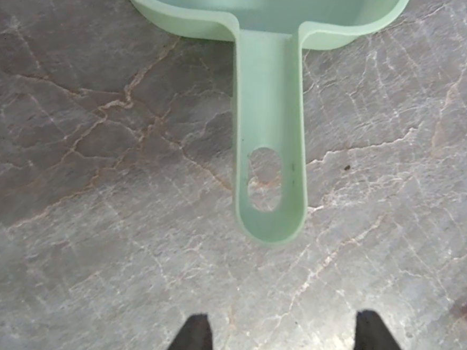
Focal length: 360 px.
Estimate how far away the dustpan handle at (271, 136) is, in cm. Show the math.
Actual size ~ 2.7 cm
Edge pixels: (234, 136), (303, 136)
Apparent size = 303 - 234 = 69 px
Depth = focal length * actual size / apparent size = 360 * 2.7 / 69 = 14.1 cm
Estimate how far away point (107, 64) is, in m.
0.160
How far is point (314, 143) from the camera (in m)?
0.182
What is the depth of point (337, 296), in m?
0.182
